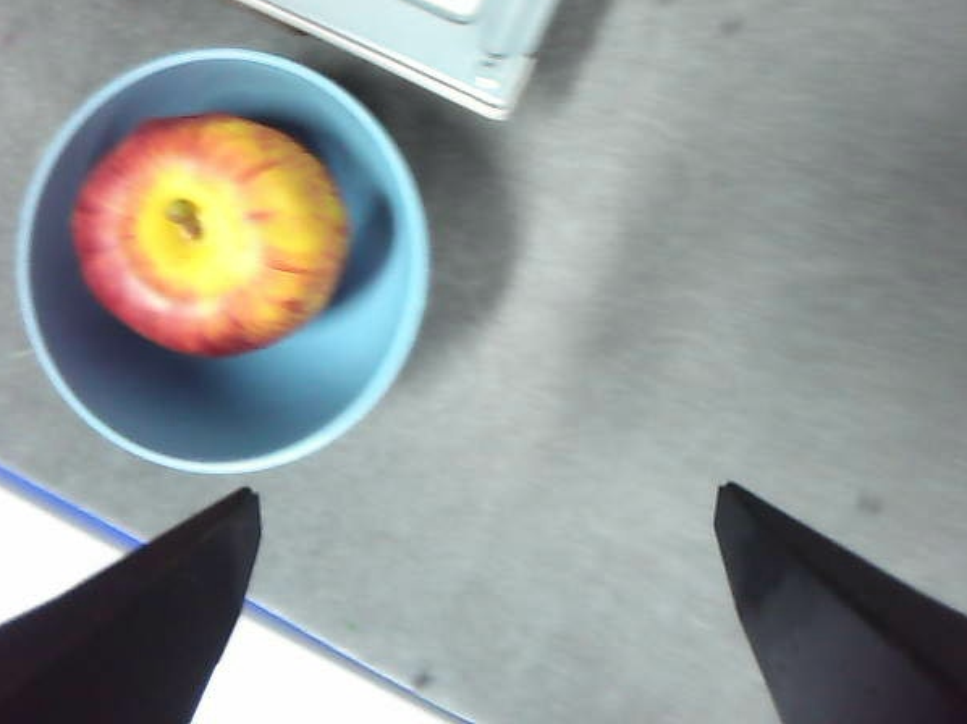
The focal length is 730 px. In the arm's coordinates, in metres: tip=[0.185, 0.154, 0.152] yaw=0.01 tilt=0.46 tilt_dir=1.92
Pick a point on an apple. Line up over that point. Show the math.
Apple: pixel (211, 223)
Spot straight below the gripper: (549, 443)
Gap right in the image ≈ -0.088 m
Gap up in the image ≈ 0.063 m
Image right, in the arm's axes = (cos(yaw), sin(yaw)) = (cos(0.01), sin(0.01)) = (1.000, 0.010)
Image up, in the arm's axes = (-sin(yaw), cos(yaw)) = (-0.010, 1.000)
Move = gap right × image right + gap up × image up = -0.088 × (1.000, 0.010) + 0.063 × (-0.010, 1.000) = (-0.089, 0.062) m
Goal = tip + move = (0.185, 0.154) + (-0.089, 0.062) = (0.096, 0.216) m
Distance to move = √((-0.089)² + 0.062²) = 0.108 m
Lined up already (within 0.02 m)? 0.108 ≥ 0.02, so no
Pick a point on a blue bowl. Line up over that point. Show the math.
Blue bowl: pixel (257, 409)
Spot straight below the gripper: (549, 443)
Gap right in the image ≈ -0.090 m
Gap up in the image ≈ 0.011 m
Image right, in the arm's axes = (cos(yaw), sin(yaw)) = (cos(0.01), sin(0.01)) = (1.000, 0.010)
Image up, in the arm's axes = (-sin(yaw), cos(yaw)) = (-0.010, 1.000)
Move = gap right × image right + gap up × image up = -0.090 × (1.000, 0.010) + 0.011 × (-0.010, 1.000) = (-0.090, 0.010) m
Goal = tip + move = (0.185, 0.154) + (-0.090, 0.010) = (0.095, 0.164) m
Distance to move = √((-0.090)² + 0.010²) = 0.091 m
Lined up already (within 0.02 m)? 0.091 ≥ 0.02, so no
